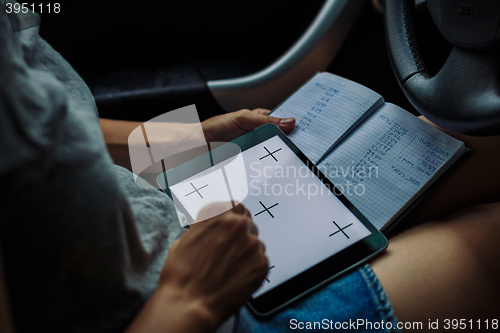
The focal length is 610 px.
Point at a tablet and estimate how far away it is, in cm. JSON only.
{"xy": [278, 212], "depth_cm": 74.3}
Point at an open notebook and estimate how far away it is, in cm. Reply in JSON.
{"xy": [367, 145], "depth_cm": 82.4}
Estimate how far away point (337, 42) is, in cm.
113.1
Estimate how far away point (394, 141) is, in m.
0.82
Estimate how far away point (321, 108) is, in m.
0.89
